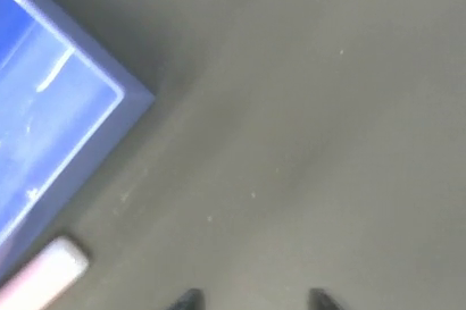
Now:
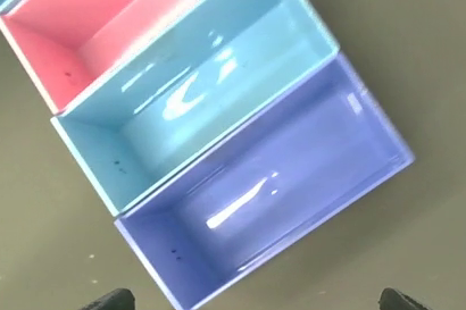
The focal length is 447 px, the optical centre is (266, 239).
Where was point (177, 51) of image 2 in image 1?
out of view
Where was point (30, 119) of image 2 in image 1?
out of view
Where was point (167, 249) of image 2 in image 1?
out of view
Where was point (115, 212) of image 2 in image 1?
out of view
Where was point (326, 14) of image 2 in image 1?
out of view
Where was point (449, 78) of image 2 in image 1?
out of view
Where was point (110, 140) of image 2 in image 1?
out of view
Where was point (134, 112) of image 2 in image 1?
out of view
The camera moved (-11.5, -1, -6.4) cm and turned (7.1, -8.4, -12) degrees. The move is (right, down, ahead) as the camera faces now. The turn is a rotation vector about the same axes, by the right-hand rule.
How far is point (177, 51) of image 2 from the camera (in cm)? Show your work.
Same point in image 1: out of view, so can't triangulate
Estimated depth ≈ 29.4 cm
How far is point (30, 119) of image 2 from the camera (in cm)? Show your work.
Same point in image 1: out of view, so can't triangulate
Estimated depth ≈ 36.4 cm
